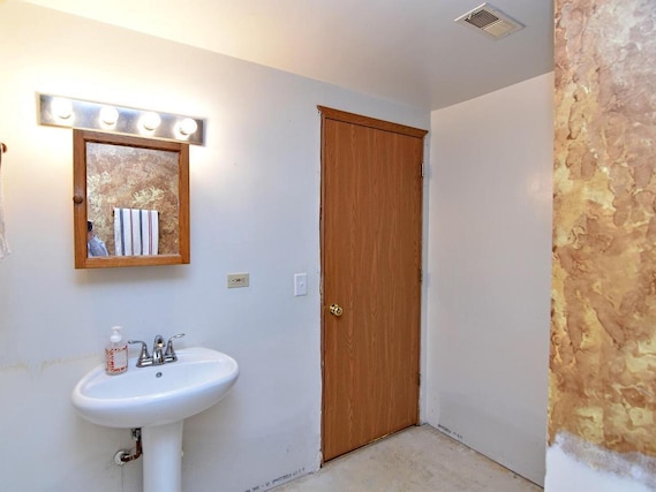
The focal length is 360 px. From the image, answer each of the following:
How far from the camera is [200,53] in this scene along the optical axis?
1718 millimetres

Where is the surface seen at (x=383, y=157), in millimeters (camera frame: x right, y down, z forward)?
(369, -596, 2404)

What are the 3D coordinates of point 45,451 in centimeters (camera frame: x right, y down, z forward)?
(-116, 84, 144)

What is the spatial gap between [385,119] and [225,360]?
1.79 metres

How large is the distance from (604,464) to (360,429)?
1703 mm

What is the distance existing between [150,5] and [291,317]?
1585 mm

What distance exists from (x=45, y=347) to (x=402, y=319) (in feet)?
6.67

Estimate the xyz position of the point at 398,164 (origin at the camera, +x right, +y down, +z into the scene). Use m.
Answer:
(0.49, -0.57, 2.49)

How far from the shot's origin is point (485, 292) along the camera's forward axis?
233 centimetres

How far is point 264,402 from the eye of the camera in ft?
6.44

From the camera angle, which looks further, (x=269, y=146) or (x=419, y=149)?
(x=419, y=149)

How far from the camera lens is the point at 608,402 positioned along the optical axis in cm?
88

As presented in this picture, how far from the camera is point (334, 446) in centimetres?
225

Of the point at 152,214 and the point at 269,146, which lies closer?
the point at 152,214

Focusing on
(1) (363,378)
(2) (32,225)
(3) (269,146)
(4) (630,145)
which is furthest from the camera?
(1) (363,378)

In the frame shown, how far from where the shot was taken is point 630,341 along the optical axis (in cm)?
84

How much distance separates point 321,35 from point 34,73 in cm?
118

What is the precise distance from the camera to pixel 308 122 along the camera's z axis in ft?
6.80

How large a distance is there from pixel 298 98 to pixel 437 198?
125 centimetres

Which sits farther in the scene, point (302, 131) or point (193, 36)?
point (302, 131)

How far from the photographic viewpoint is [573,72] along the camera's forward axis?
939 millimetres

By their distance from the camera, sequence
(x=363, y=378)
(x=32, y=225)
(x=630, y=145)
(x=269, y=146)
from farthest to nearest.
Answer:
(x=363, y=378), (x=269, y=146), (x=32, y=225), (x=630, y=145)

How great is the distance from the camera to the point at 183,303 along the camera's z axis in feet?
5.62
